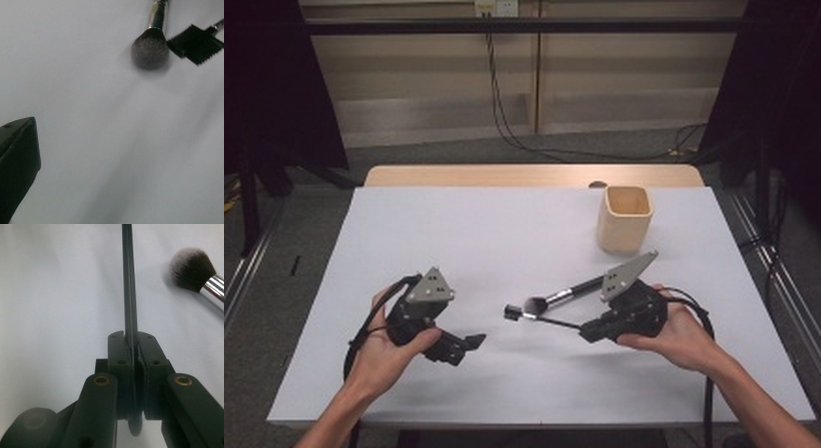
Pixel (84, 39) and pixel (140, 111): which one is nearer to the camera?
pixel (140, 111)
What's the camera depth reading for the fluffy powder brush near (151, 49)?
7.8 inches
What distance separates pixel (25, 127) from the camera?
3.3 inches
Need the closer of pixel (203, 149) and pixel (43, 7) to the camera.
pixel (203, 149)
